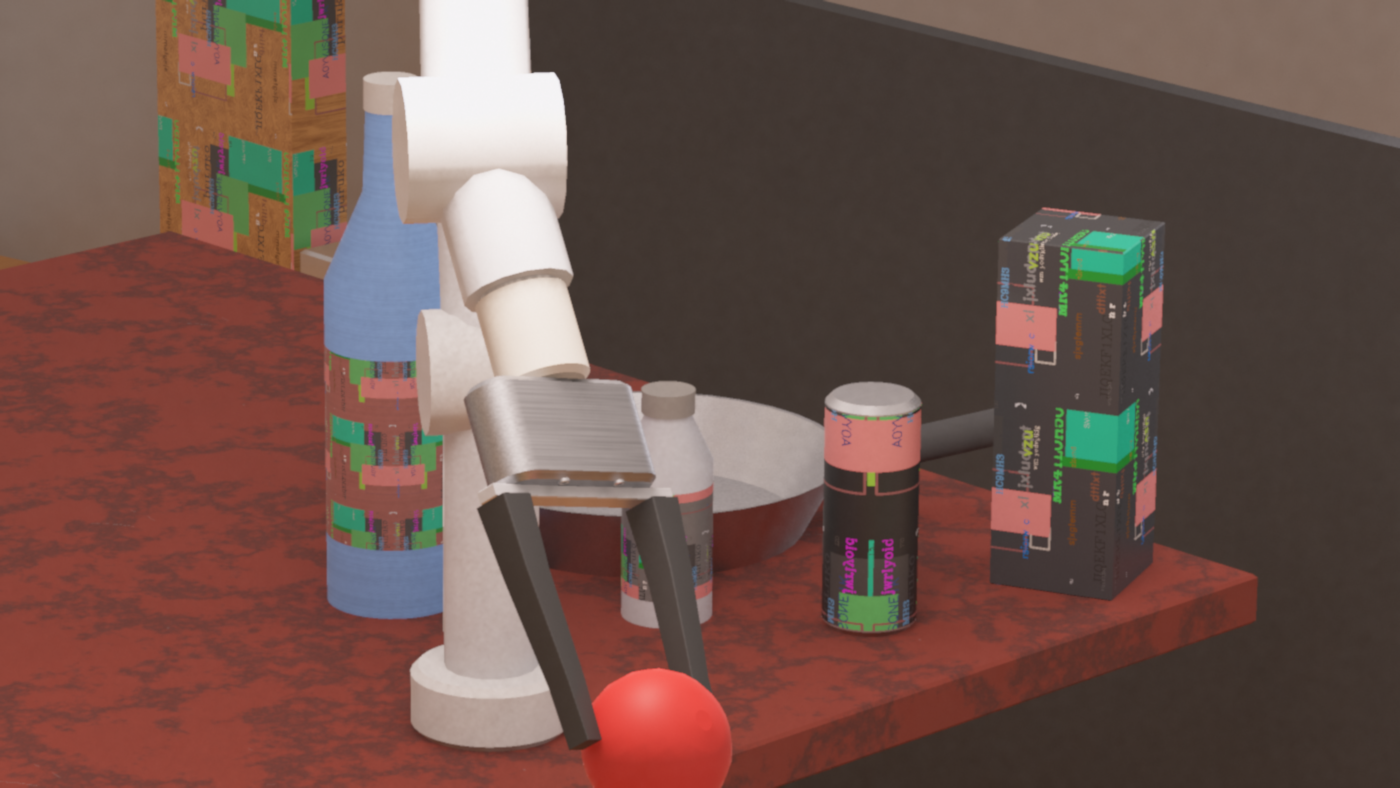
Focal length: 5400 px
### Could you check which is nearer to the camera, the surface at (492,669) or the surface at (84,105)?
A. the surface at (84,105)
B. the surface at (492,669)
B

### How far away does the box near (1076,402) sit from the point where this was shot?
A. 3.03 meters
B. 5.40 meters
A

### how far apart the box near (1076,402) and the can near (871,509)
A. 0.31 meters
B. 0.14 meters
B

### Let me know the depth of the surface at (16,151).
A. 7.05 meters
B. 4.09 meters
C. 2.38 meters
A

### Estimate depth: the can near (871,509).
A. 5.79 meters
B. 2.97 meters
B

